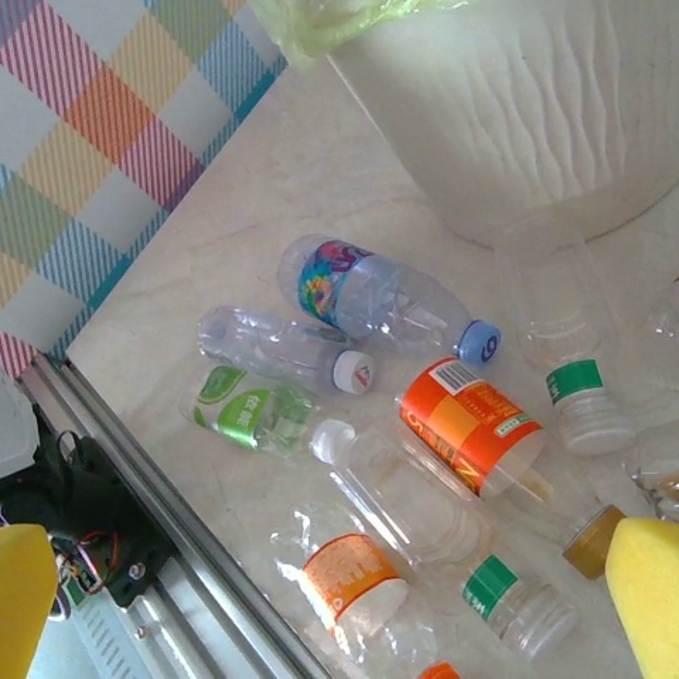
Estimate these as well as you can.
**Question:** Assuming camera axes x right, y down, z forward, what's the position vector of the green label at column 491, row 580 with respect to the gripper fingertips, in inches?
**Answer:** (3.6, 3.8, 8.2)

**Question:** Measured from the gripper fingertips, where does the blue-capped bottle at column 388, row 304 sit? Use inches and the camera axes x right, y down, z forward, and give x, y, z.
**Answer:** (2.0, -2.5, 13.0)

